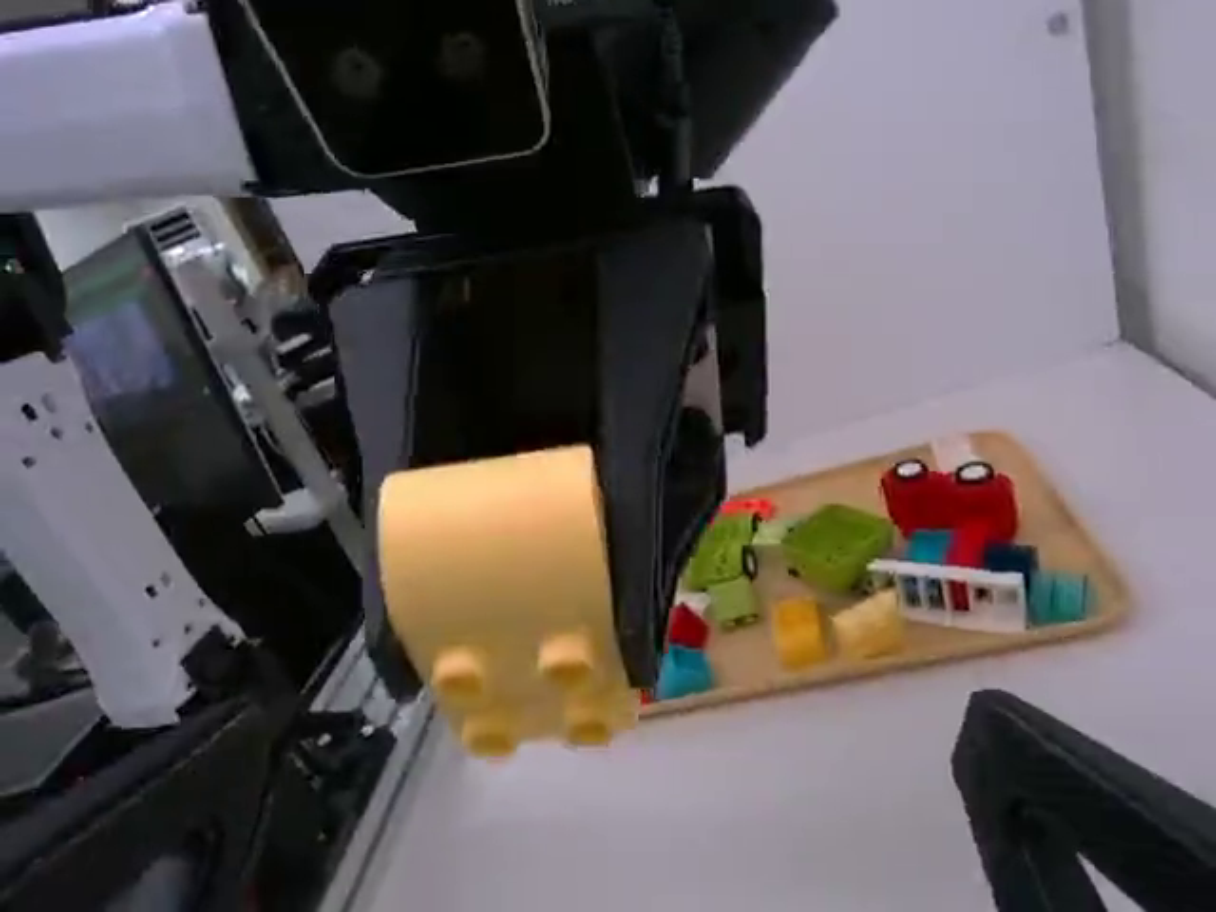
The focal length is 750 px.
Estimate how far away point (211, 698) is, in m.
0.409
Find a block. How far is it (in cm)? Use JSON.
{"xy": [508, 580], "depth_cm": 10.5}
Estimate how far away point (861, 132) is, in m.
0.684
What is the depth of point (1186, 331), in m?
0.665
